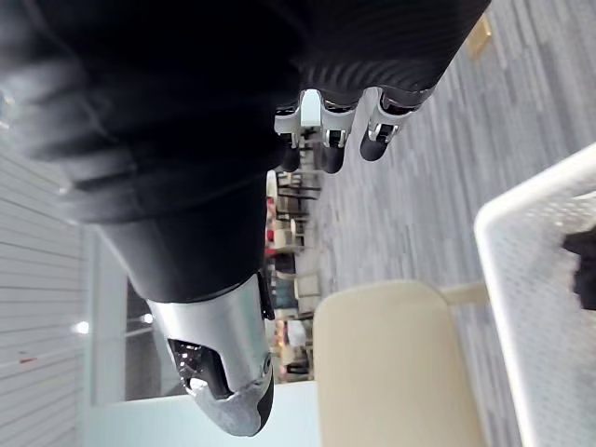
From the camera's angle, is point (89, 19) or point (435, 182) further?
point (435, 182)

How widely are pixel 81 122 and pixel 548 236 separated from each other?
374 mm

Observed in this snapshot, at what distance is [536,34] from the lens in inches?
28.80

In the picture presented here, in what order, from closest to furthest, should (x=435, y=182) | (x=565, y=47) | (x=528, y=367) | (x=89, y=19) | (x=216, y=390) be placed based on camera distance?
(x=89, y=19), (x=216, y=390), (x=528, y=367), (x=565, y=47), (x=435, y=182)

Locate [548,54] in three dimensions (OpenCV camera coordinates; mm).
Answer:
(659, -458, 707)

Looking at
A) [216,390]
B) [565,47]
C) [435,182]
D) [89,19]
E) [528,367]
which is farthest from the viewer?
[435,182]

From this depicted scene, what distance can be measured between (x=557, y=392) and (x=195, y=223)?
0.364 metres

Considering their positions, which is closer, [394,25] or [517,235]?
[394,25]

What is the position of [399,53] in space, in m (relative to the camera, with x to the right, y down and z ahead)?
(0.025, -0.042, 0.066)

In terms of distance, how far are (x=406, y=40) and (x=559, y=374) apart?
346 millimetres

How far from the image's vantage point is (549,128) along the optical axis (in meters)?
0.727

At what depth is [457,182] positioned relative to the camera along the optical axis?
107.7cm

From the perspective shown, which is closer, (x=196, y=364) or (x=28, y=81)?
(x=28, y=81)

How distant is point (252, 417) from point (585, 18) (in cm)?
101.8

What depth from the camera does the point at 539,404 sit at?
257 millimetres

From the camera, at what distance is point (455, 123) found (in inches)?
41.75

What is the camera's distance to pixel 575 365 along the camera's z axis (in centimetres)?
25.8

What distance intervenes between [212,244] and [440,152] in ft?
4.286

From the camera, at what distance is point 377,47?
0.064 m

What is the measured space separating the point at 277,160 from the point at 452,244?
4.136 feet

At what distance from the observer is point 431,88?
0.085 meters

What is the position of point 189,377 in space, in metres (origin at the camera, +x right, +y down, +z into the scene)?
(-0.028, 0.040, 0.079)

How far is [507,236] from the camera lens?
0.294 meters
